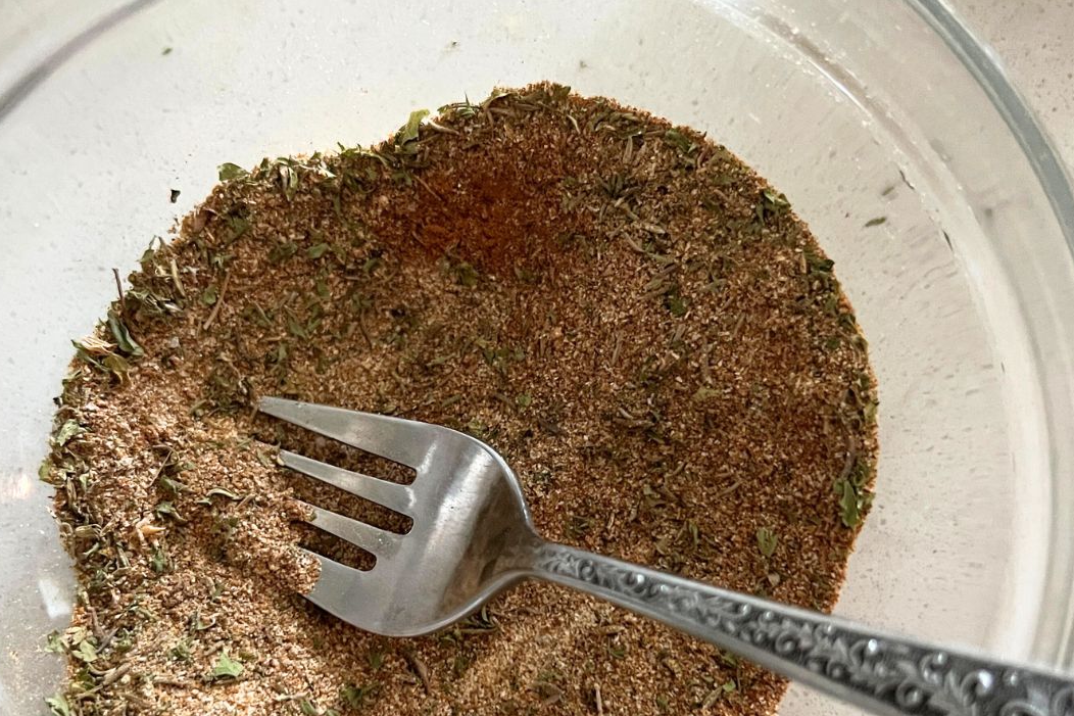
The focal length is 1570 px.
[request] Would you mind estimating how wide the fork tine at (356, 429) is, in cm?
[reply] I'd say 0.5 cm.
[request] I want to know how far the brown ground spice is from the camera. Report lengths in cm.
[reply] It's 19.7 cm away.
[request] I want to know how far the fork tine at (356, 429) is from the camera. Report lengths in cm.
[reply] Maybe 19.9 cm.
